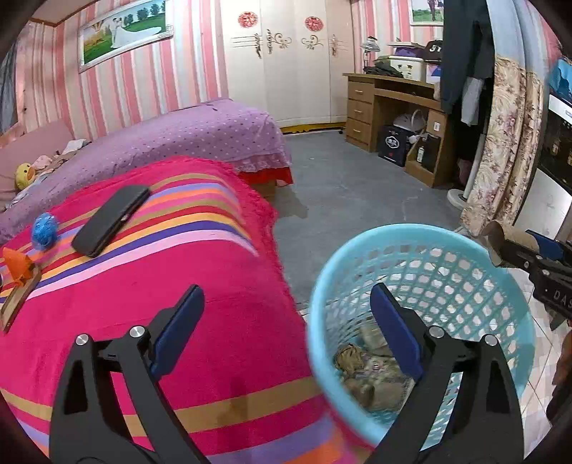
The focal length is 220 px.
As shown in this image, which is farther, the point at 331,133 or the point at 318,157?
the point at 331,133

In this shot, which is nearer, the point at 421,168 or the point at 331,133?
the point at 421,168

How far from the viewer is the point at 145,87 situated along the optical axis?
6.258 ft

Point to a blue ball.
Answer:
(45, 230)

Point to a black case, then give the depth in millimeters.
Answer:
(111, 221), 239 millimeters

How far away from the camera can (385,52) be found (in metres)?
1.574

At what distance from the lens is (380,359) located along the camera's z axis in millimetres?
299

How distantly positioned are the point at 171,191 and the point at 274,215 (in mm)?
244

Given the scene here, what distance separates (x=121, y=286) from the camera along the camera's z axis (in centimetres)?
17.2

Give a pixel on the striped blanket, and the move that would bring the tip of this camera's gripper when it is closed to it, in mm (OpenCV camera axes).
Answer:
(179, 286), offset (-95, 18, 46)

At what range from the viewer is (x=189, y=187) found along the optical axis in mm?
322

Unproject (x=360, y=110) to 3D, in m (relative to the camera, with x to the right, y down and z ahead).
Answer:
(0.693, -1.088, 1.773)

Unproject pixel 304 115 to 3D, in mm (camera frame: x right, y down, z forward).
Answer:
(219, -1315, 2354)

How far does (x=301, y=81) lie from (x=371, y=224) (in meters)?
1.951

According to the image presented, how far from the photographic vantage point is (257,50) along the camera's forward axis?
5.672 feet

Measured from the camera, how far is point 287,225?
1070mm

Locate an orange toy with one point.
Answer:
(20, 266)

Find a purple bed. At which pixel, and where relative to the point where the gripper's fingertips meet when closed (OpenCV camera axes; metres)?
(200, 136), offset (-0.370, -0.430, 0.723)

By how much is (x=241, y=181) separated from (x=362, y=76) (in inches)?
71.02

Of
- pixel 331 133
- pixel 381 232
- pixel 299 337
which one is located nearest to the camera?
pixel 299 337

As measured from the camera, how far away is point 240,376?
0.390ft

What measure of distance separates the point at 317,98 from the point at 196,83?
1530 millimetres

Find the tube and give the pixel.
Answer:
(494, 238)
